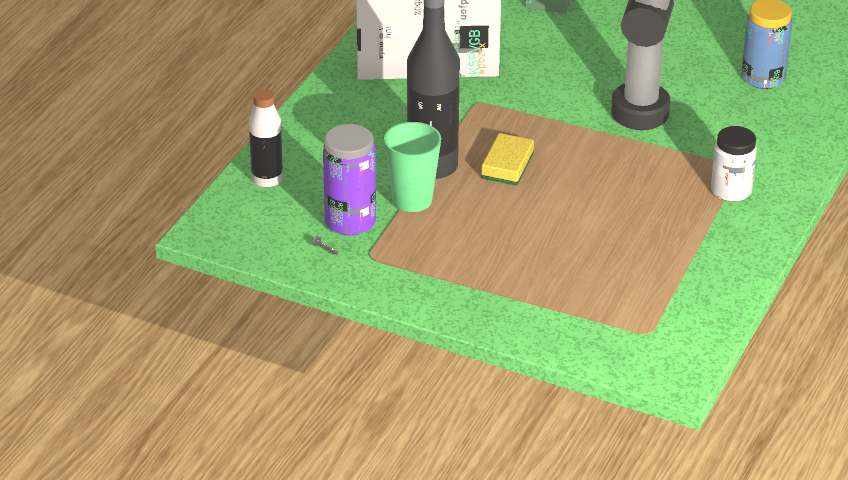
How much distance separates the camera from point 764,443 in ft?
14.865

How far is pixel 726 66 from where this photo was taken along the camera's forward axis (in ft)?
12.721

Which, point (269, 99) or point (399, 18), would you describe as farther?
point (399, 18)

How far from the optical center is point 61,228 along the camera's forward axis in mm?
5016

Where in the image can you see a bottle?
(265,140)

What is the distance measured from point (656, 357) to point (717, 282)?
187 mm

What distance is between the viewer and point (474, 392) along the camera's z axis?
463.5cm

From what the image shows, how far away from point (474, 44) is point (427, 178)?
353mm

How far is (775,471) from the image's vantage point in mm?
4473

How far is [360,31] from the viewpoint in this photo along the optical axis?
12.423 ft

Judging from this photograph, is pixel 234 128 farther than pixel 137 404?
Yes

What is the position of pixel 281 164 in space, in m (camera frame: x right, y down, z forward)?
(-0.209, -0.111, 3.621)

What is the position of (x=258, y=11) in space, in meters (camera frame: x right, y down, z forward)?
(-0.378, -0.522, 5.645)

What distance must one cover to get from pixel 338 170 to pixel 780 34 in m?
0.759

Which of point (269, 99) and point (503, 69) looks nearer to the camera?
point (269, 99)

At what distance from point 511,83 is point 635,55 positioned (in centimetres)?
24.0

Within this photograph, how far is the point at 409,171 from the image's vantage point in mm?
3521

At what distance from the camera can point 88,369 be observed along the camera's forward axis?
4.680 meters
